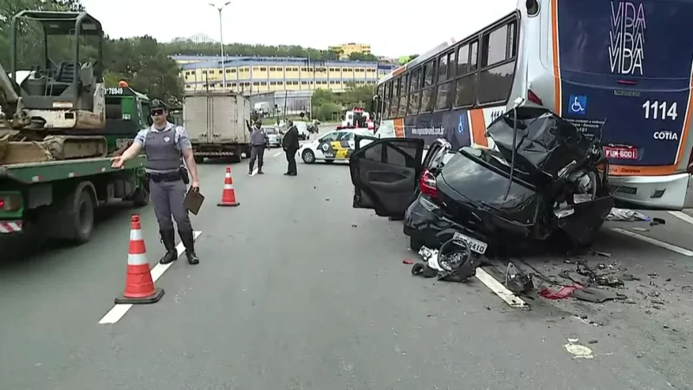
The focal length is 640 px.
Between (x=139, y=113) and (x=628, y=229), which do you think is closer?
(x=628, y=229)

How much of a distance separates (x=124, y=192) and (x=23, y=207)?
387cm

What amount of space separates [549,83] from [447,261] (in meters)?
2.54

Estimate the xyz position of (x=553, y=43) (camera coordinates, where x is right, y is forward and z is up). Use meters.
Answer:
(2.52, 7.73, 1.83)

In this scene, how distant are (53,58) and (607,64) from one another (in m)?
8.50

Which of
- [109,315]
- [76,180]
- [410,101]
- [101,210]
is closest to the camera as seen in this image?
[109,315]

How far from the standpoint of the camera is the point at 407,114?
15375mm

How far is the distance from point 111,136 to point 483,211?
766 centimetres

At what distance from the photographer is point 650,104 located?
311 inches

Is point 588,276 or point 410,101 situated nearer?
point 588,276

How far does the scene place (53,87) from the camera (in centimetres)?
984

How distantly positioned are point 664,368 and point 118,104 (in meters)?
10.6

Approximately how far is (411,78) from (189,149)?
27.5 ft

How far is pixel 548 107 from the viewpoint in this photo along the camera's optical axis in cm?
770

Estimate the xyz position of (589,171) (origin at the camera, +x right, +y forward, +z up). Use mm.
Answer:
(2836, 7430, 278)

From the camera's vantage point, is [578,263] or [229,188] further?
[229,188]

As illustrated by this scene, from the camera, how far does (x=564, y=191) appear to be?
7.42 metres

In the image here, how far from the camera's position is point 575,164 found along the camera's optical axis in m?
7.25

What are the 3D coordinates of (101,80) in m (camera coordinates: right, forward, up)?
(-4.10, 10.66, 1.92)

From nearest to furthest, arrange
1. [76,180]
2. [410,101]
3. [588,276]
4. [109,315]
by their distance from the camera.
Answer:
[109,315] < [588,276] < [76,180] < [410,101]

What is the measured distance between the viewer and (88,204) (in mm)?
8977

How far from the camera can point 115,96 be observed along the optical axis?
12180mm

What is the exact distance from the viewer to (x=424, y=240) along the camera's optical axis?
7.90 meters
